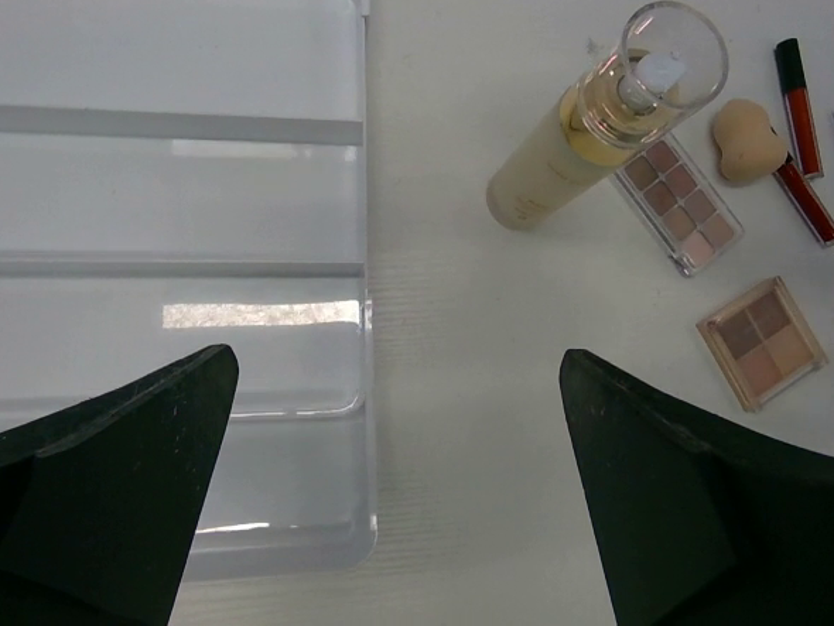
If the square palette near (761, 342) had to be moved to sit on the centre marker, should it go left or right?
Left.

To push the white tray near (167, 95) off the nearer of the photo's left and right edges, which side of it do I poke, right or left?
Right.

